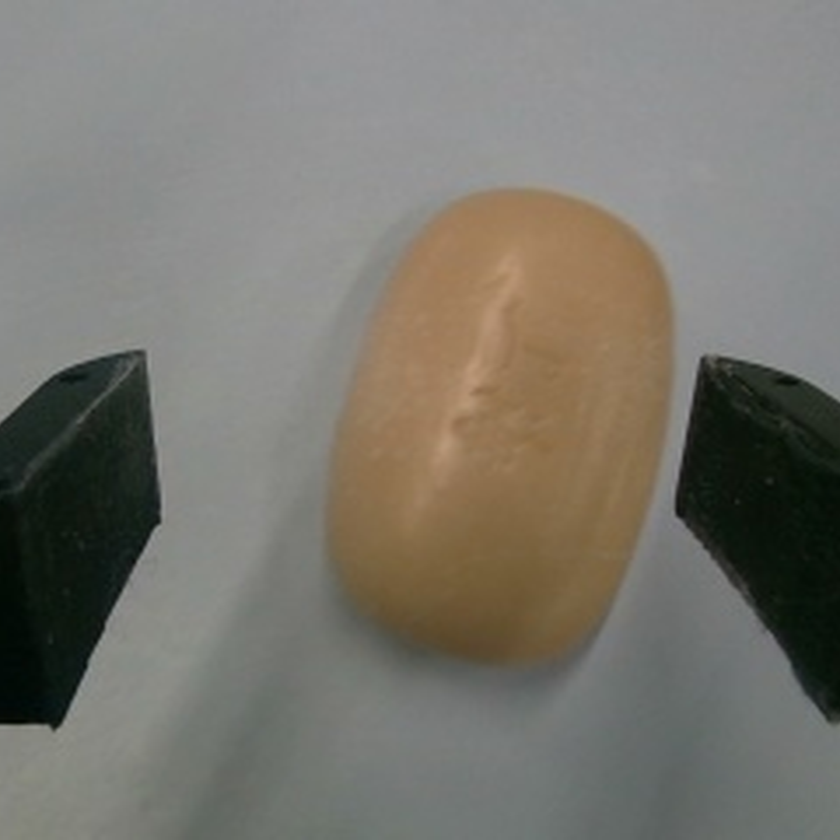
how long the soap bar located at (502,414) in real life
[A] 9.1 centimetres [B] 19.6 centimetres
A
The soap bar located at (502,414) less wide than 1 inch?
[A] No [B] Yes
A
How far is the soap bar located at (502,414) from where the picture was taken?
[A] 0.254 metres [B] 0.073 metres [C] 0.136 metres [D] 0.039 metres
C
